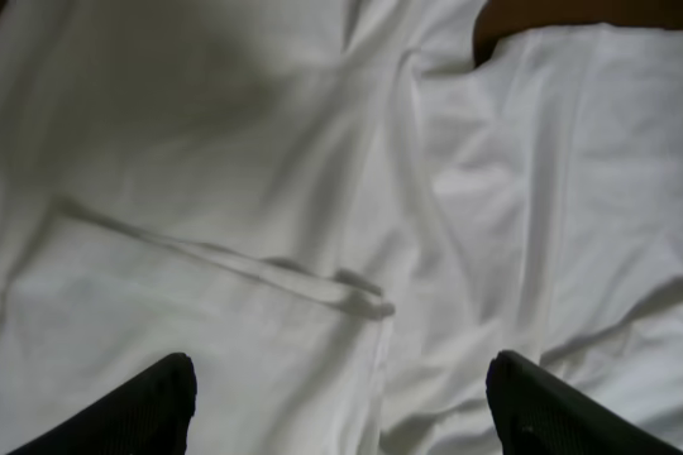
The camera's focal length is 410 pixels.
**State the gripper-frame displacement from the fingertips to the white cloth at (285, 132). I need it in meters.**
0.029 m to the left; 0.025 m up; 0.135 m forward

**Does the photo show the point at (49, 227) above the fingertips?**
yes

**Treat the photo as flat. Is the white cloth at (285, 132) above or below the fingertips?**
above

